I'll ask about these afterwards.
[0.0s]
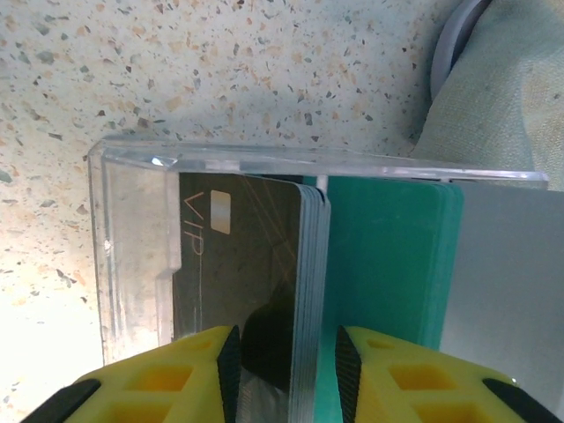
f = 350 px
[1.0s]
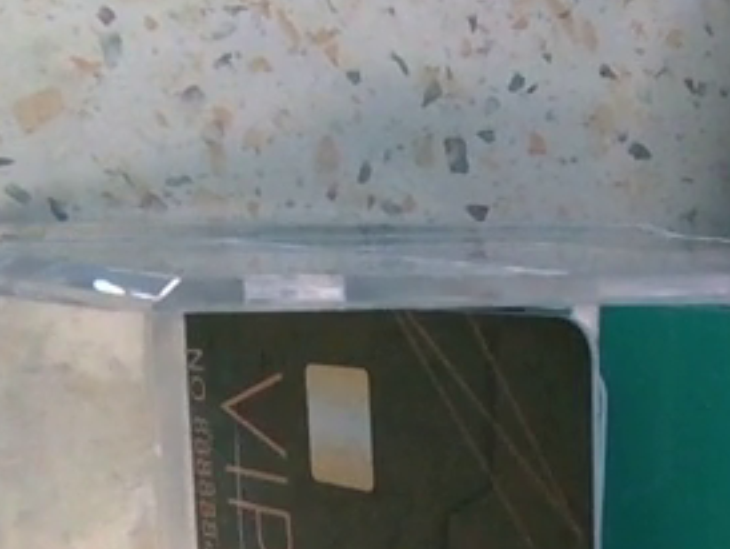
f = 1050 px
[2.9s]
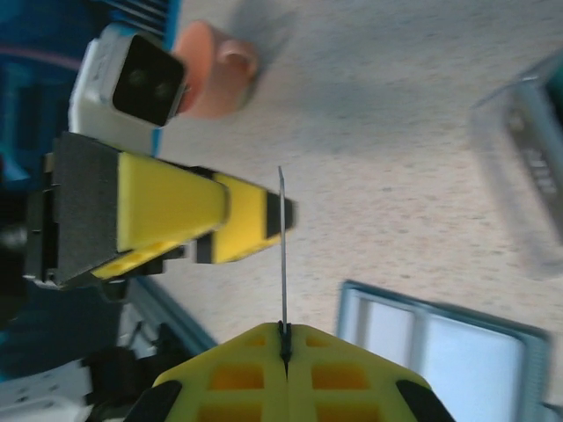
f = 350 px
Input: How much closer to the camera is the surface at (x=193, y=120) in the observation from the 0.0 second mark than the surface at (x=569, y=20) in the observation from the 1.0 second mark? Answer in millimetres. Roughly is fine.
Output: 27 mm
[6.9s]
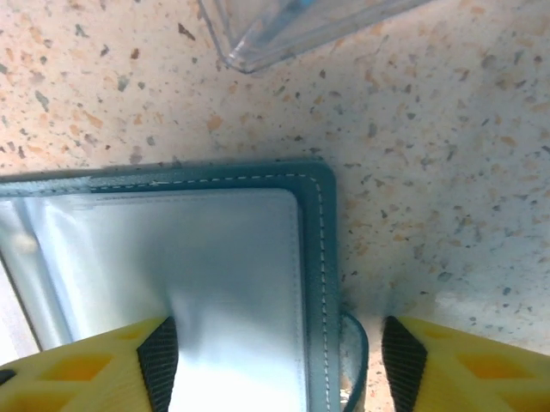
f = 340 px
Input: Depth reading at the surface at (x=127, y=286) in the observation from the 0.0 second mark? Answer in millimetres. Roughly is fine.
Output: 116 mm
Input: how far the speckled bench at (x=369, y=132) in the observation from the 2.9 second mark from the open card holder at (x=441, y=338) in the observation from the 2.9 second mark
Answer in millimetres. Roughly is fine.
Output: 181 mm
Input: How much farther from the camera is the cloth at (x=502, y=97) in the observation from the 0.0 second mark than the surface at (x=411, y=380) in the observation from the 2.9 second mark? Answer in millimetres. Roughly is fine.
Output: 52 mm
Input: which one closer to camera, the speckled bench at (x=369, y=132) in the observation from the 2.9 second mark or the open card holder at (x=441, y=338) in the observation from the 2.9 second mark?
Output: the open card holder
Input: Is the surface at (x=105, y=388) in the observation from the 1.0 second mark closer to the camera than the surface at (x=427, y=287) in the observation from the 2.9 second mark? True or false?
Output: true
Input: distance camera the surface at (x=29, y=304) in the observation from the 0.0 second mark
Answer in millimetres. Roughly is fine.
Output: 105 mm
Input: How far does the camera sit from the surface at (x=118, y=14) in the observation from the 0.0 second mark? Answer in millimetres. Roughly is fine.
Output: 99 mm
